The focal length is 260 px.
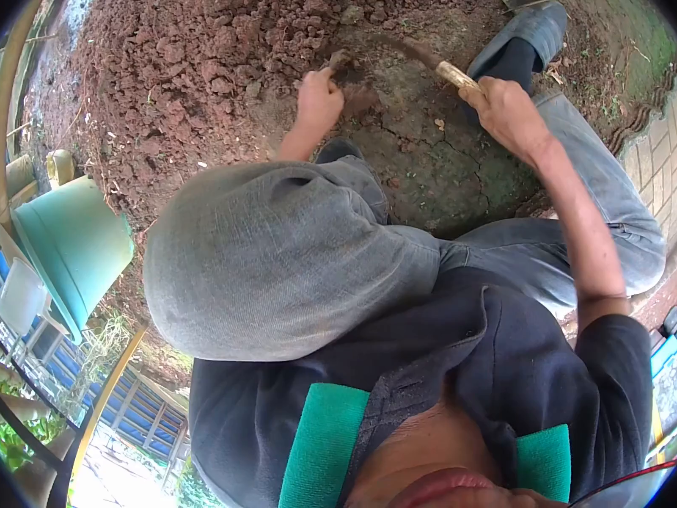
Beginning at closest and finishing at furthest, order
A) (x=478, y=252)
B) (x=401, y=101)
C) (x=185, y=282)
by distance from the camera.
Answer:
(x=185, y=282) → (x=478, y=252) → (x=401, y=101)

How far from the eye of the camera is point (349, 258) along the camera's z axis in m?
0.147

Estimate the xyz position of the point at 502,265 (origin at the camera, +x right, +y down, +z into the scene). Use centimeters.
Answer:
(22.6, 1.7, 30.8)

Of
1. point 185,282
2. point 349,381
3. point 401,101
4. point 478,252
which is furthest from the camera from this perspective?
point 401,101

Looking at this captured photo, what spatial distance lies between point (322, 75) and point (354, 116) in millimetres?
111

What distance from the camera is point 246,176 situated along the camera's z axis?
11.8cm

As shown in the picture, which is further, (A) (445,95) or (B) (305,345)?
(A) (445,95)

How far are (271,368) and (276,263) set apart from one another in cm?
10.9

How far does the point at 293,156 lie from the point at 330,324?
0.262 m

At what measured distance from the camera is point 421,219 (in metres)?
0.497

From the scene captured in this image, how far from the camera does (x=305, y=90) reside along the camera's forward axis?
32.8cm

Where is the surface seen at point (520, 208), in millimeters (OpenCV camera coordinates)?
(385, -96, 446)

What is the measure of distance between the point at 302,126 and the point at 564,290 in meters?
0.458

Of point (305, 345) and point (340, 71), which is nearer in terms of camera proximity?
point (305, 345)

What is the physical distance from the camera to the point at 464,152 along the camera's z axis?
16.02 inches

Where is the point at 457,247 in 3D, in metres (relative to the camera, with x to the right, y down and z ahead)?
(0.173, -0.009, 0.352)

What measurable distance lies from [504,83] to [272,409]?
1.228ft

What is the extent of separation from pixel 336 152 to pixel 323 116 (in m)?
0.092

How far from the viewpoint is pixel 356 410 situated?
5.01 inches

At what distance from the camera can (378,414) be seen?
0.409 ft

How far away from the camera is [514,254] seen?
0.314 metres

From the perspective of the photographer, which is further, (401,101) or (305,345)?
(401,101)

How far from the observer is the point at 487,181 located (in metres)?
0.432
